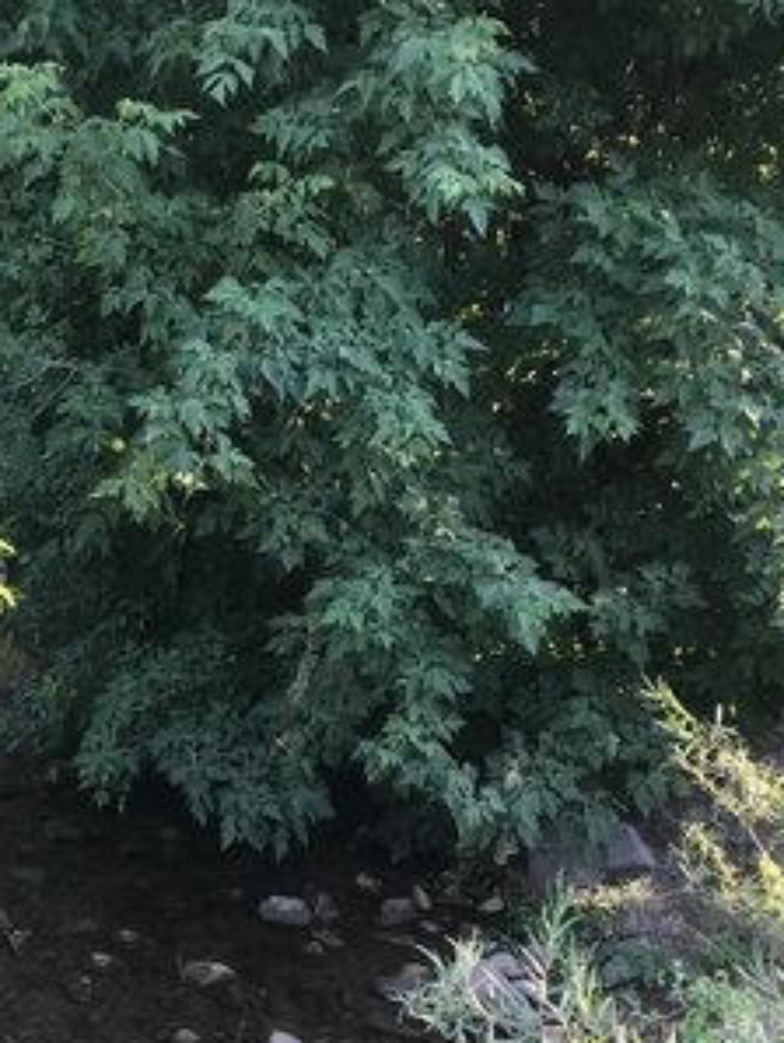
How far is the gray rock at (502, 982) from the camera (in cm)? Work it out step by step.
Edges: (469, 986), (528, 986)
True size ≈ 21.6 cm
Size in the image = 528 − 469 = 59 px
Focal length ≈ 1750 px
Depth = focal length × true size / size in the image = 1750 × 21.6 / 59 = 640.7 cm
